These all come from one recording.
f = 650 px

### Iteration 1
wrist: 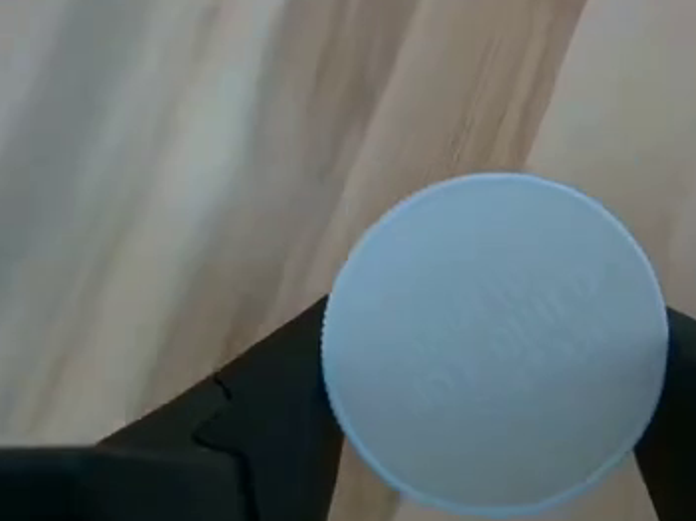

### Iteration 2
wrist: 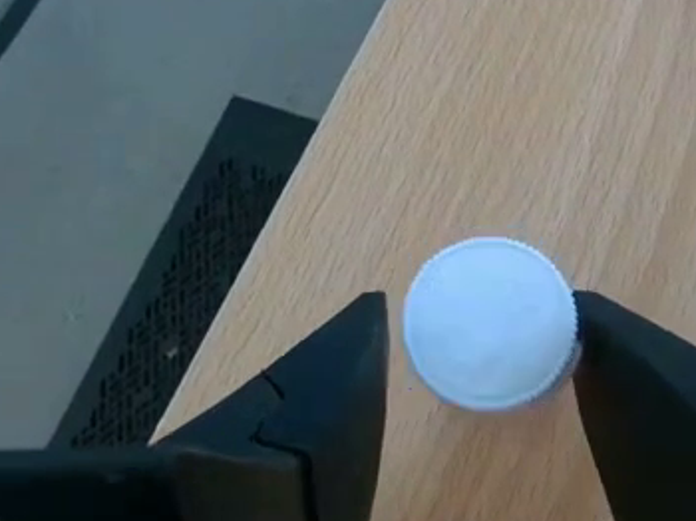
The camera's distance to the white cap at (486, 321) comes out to 9.3 cm.
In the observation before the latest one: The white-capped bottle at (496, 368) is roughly 4.5 cm across.
